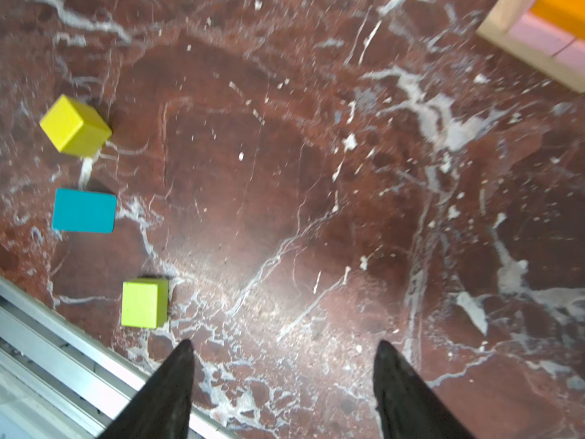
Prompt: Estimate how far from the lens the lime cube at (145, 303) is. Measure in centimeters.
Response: Around 21.0 cm.

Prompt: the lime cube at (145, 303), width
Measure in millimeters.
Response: Around 34 mm across.

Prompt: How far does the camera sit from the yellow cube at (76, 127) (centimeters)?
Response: Approximately 21.4 cm.

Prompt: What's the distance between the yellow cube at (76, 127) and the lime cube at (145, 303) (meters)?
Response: The distance is about 0.136 m.

